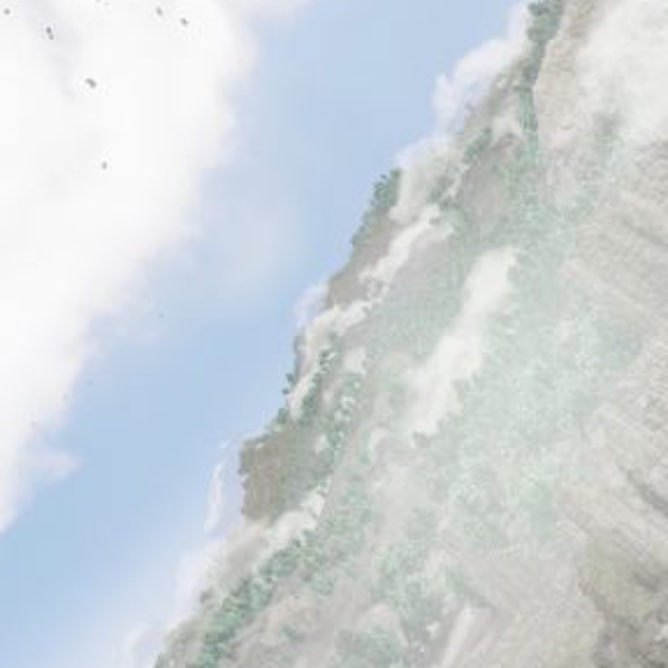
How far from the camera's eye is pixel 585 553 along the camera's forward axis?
36.7 metres

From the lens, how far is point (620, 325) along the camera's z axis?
7870cm

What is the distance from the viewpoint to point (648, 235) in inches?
1497

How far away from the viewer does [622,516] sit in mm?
27636

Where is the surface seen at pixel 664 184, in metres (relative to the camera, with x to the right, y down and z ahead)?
(16.33, -7.58, 36.56)

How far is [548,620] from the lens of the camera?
73.5 meters

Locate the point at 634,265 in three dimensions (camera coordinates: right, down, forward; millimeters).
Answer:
(15749, -3804, 39095)

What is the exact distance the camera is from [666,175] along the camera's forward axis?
1429 inches

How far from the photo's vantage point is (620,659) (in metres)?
23.8

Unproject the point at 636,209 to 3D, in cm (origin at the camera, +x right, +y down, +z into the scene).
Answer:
(1530, -647, 3747)

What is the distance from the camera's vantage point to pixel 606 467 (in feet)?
99.5

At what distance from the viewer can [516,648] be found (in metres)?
79.7
